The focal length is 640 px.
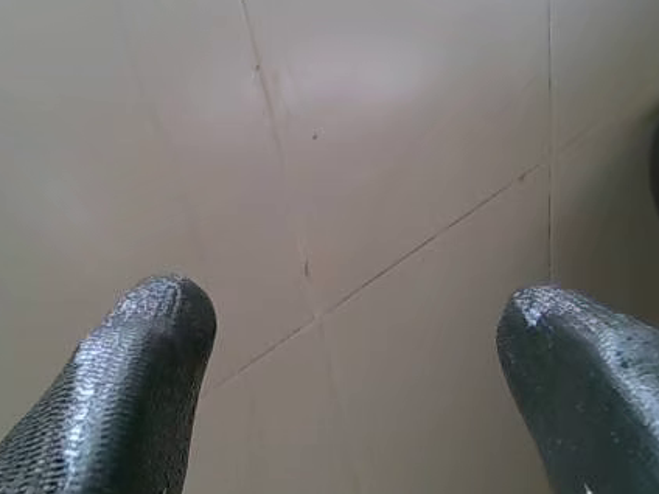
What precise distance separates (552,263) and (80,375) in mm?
472

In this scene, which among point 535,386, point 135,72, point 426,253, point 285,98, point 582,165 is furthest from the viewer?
point 582,165

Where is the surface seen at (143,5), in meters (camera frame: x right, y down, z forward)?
(-0.069, -0.090, 0.231)

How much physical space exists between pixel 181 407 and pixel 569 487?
5.0 cm

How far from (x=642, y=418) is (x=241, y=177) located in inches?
9.33

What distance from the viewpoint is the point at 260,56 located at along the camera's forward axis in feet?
0.890

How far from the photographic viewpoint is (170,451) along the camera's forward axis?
76 millimetres

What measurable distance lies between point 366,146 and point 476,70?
92 mm

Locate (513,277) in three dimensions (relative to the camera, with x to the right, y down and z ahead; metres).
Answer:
(0.135, 0.022, 0.467)

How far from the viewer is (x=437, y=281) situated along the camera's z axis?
414mm

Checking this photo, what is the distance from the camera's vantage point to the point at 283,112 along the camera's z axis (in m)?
0.289

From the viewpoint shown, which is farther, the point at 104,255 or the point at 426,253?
the point at 426,253

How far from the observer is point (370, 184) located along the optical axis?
13.50 inches

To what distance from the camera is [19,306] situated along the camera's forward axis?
0.238 m

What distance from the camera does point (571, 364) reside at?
0.079 m

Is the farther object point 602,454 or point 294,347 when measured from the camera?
point 294,347

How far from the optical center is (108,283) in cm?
25.9

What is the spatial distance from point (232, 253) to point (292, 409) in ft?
0.375

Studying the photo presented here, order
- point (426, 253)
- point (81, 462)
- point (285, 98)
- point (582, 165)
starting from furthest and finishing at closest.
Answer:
point (582, 165) > point (426, 253) > point (285, 98) > point (81, 462)

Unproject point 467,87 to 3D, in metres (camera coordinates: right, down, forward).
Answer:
(0.080, -0.092, 0.367)

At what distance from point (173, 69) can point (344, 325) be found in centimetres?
18.1

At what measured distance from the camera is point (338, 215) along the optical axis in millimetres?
335

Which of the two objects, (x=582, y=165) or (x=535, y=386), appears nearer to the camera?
(x=535, y=386)
